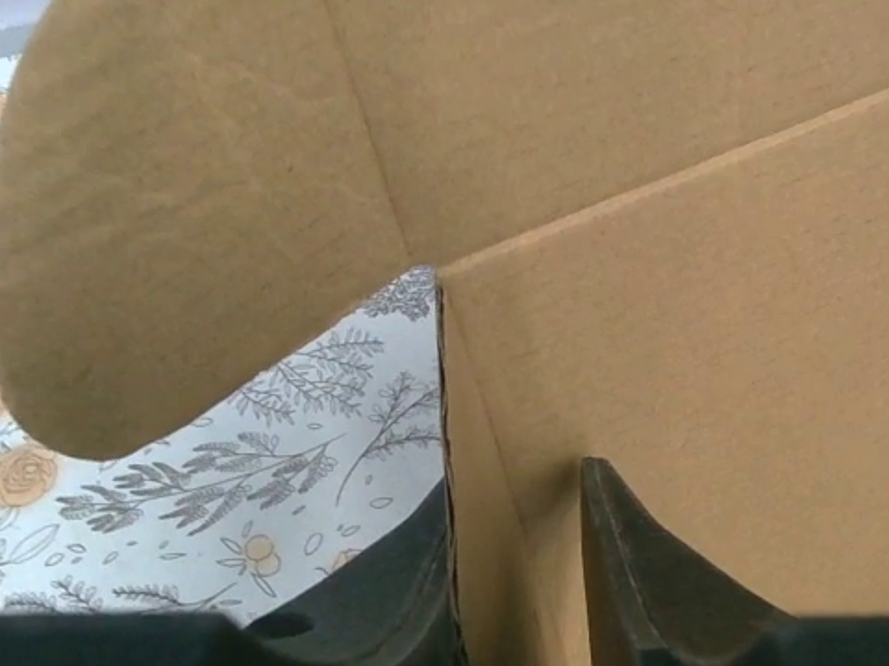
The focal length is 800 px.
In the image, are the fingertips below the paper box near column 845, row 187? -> Yes.
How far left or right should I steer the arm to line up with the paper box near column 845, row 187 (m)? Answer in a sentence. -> I need to move sideways to line up with the paper box near column 845, row 187, and the move is 0.058 m right.
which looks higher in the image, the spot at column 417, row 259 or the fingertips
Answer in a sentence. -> The spot at column 417, row 259 is higher in the image.
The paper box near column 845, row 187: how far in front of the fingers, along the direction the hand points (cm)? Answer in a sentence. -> Only counting the approach direction, the paper box near column 845, row 187 is forward of the fingertip plane by 4.3 cm.
